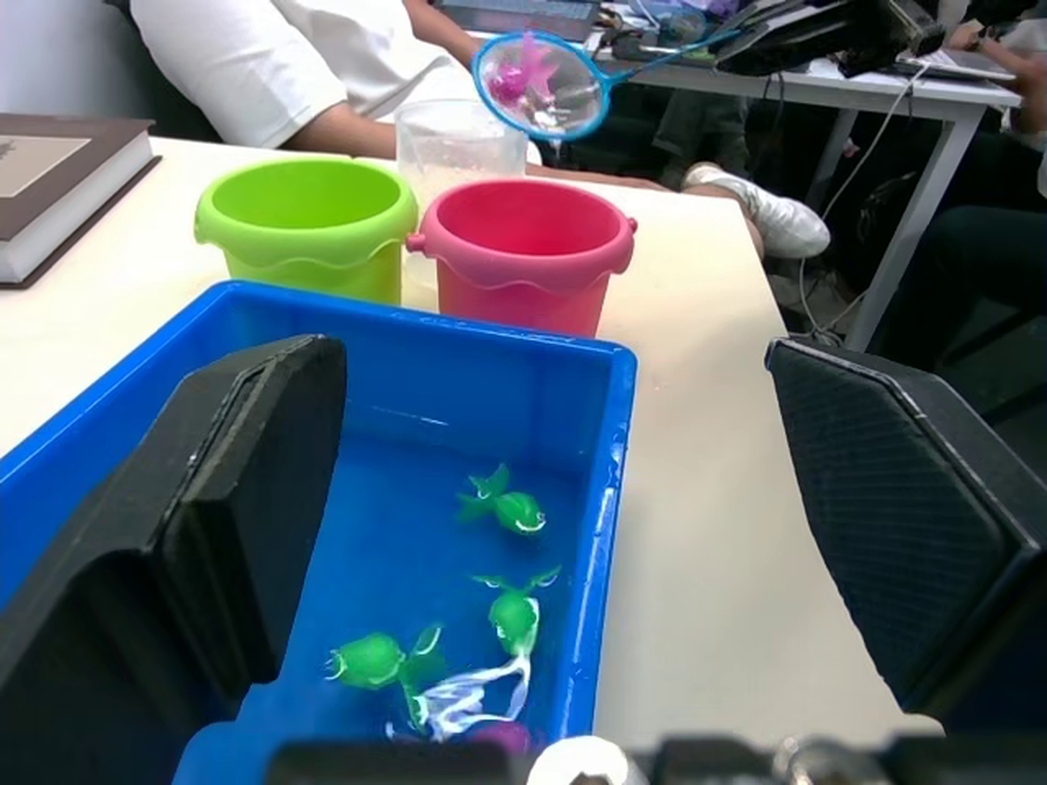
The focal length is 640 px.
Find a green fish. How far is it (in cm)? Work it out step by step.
Location: (514, 617)
Endpoints: (518, 589), (526, 655)
Apparent span = √((526 - 518)² + (655 - 589)²) = 66 px
Physical span ≈ 2.5 cm
Distance from the camera = focal length · physical span / apparent span = 640 · 2.5 / 66 = 24.2 cm
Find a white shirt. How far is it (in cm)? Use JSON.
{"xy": [264, 64], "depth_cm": 78.4}
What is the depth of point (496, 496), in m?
0.29
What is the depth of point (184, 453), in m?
0.06
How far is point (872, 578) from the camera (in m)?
0.07
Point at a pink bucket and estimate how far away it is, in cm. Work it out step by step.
Location: (529, 265)
Endpoints: (414, 234), (625, 269)
Apparent span = √((625 - 414)² + (269 - 234)²) = 214 px
Physical span ≈ 11.1 cm
Distance from the camera = focal length · physical span / apparent span = 640 · 11.1 / 214 = 33.2 cm
